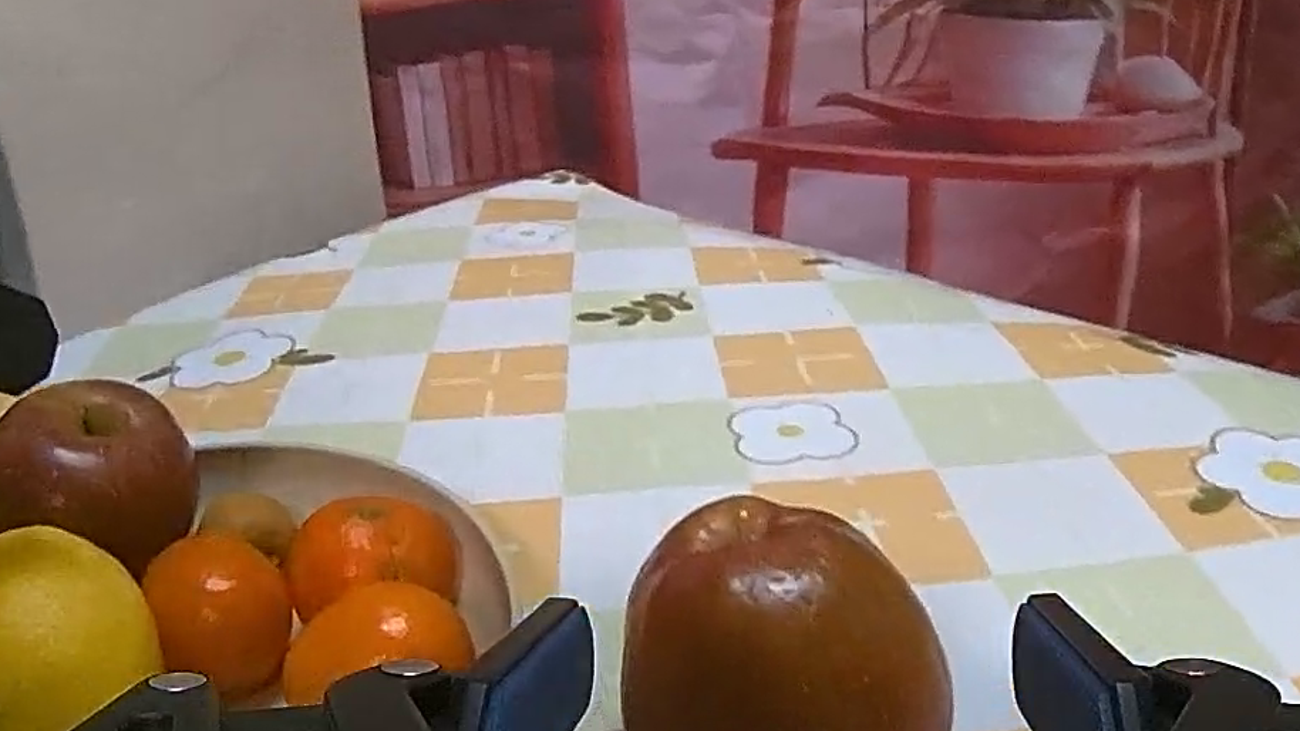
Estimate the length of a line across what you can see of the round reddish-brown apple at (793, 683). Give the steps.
Physical span: about 5.9 cm
Endpoints: (624, 647), (950, 718)
Span in pixels = sqrt((950 - 624)^2 + (718 - 647)^2) = 334 px
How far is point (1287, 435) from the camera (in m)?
0.33
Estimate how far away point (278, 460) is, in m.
0.27
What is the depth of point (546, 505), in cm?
29.7
